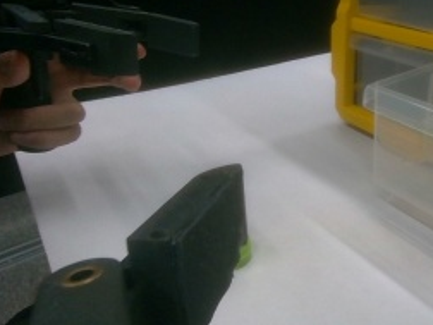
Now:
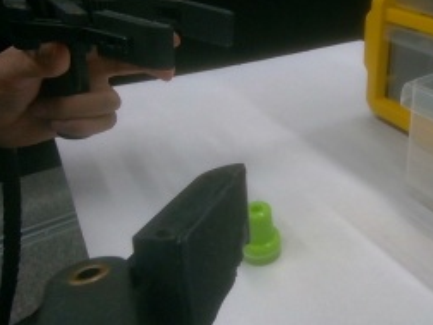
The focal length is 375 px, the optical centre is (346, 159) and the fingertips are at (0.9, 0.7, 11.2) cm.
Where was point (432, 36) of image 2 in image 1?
[395, 43]
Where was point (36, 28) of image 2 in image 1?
out of view
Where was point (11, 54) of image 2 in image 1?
out of view
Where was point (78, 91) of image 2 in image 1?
[40, 103]
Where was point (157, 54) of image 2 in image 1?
[121, 58]
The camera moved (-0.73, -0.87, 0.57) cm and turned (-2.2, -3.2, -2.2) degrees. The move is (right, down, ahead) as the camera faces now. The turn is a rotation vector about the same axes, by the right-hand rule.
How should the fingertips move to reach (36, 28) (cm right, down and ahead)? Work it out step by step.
Match in image 1: out of view, so can't triangulate
Depth by eye ~ 18.4 cm
Right of the camera ~ -15.4 cm
Down from the camera ~ -6.5 cm
Offset = (right, down, depth) - fingertips = (-15.4, -6.5, 18.4) - (0.9, 0.7, 11.2) = (-16.3, -7.2, 7.2) cm
Between the fingers? no
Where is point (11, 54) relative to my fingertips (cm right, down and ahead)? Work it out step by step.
Match in image 1: out of view, so can't triangulate
Depth by eye ~ 21.4 cm
Right of the camera ~ -19.3 cm
Down from the camera ~ -6.1 cm
Offset = (right, down, depth) - fingertips = (-19.3, -6.1, 21.4) - (0.9, 0.7, 11.2) = (-20.2, -6.8, 10.2) cm
Between the fingers? no
